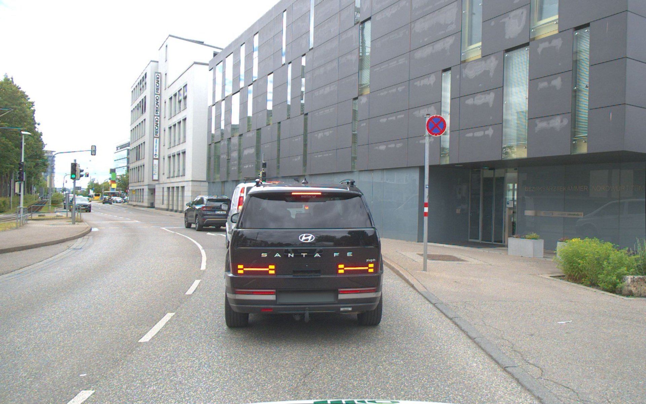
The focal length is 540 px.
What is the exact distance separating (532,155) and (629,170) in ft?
11.0

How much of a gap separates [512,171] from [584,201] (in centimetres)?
344

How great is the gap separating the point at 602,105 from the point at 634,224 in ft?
15.1

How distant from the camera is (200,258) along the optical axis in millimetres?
14402

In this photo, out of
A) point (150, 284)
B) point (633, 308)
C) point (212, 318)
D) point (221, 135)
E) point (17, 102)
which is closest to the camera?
point (212, 318)

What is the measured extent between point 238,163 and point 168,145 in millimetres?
29186

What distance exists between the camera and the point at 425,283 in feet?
31.7

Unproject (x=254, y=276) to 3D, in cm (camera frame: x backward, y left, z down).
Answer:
(-568, 77, 77)

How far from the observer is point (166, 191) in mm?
66993

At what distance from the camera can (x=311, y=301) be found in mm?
5877

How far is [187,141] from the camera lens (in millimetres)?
56969

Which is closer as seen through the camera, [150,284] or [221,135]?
[150,284]

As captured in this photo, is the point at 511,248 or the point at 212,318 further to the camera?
the point at 511,248

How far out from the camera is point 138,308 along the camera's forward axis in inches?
306

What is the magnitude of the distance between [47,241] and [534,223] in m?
16.7

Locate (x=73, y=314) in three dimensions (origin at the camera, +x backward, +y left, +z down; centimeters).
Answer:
(-747, 351, 151)

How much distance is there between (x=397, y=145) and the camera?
2176 centimetres

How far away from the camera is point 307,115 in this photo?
30113mm

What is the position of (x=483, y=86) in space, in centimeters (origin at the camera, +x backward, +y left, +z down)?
(-1743, -498, -342)

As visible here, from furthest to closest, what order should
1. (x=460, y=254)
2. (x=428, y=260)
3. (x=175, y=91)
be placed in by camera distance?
(x=175, y=91) > (x=460, y=254) > (x=428, y=260)

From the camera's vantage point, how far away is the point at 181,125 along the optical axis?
196 ft

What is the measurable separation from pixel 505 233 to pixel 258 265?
16320mm

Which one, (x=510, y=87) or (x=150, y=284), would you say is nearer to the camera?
(x=150, y=284)
